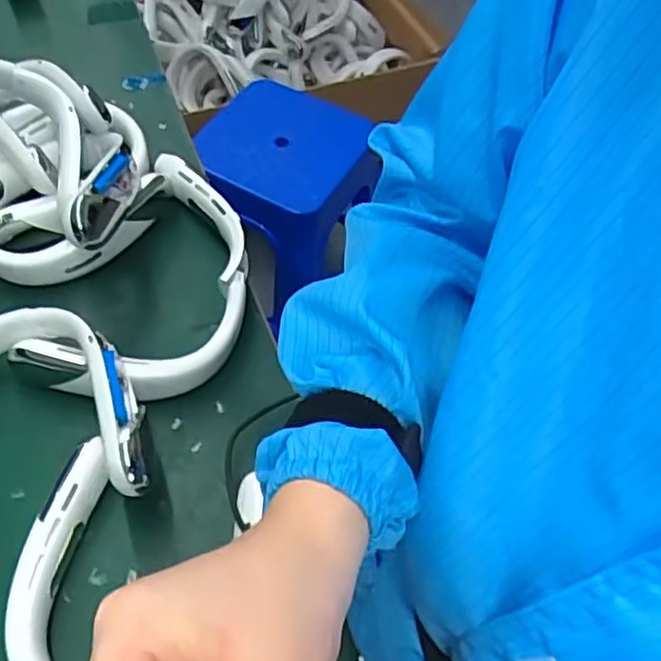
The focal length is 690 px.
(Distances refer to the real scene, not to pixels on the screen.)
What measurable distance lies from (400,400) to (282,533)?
0.083 meters

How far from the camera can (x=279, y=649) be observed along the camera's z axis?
0.224 metres

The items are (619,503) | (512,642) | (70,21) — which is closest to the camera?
(619,503)

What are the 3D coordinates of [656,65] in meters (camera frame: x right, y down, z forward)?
(0.098, -0.080, 0.216)

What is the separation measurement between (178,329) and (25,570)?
10.94 inches

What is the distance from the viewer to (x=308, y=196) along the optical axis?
1207 millimetres

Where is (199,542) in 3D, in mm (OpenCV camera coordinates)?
(-112, 180, 582)

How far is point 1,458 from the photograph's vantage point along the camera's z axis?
0.595 m

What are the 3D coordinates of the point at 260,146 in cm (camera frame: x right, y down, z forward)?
(-13.4, -34.7, 128.1)

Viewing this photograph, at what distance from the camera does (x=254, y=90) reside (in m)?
1.362

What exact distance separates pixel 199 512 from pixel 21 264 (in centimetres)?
31.1

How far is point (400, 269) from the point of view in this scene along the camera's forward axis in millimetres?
328

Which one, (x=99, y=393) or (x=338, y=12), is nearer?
(x=99, y=393)

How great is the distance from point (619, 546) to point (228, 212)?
0.536 m

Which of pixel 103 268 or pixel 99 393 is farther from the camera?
pixel 103 268

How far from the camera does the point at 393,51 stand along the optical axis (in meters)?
1.831

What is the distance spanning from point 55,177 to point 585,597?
0.626 m

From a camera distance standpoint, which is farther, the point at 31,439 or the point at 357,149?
the point at 357,149

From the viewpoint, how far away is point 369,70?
6.021 feet

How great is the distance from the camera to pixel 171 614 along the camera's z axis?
0.710ft

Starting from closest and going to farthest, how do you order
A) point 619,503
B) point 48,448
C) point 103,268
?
point 619,503
point 48,448
point 103,268

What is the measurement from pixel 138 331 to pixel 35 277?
12.6cm

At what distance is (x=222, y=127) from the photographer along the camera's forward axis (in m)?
1.276
